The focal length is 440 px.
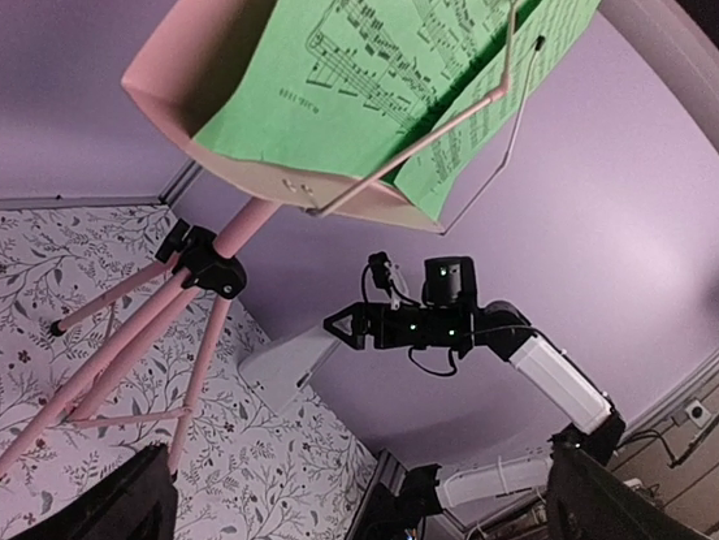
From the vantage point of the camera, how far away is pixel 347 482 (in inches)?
29.03

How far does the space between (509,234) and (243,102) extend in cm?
76.1

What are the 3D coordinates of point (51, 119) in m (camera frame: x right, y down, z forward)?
(-0.436, -0.208, 0.497)

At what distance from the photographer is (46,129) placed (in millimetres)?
505

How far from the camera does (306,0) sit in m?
0.098

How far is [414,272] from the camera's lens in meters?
0.842

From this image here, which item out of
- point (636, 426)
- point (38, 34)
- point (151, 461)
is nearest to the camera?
point (151, 461)

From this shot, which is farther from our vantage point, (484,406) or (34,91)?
(484,406)

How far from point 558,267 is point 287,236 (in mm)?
536

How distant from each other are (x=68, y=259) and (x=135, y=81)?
2.007ft

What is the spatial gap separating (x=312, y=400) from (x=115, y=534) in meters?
0.802

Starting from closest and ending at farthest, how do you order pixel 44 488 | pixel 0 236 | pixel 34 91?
pixel 44 488, pixel 34 91, pixel 0 236

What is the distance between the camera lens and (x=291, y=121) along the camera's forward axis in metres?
0.131

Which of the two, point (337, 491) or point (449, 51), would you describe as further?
point (337, 491)

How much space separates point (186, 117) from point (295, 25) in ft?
0.121

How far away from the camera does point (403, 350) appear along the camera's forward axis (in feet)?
2.831

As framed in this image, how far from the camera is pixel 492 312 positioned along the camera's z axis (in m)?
0.572

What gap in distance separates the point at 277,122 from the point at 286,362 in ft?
2.043

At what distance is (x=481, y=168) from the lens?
78.4 centimetres

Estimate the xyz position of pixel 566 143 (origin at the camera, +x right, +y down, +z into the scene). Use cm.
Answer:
(38.8, -23.3, 74.6)

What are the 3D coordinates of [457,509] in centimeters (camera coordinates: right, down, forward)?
(22.0, 54.4, 89.4)

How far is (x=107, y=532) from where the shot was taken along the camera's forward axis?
6.5 centimetres

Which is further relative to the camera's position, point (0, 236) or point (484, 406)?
point (484, 406)
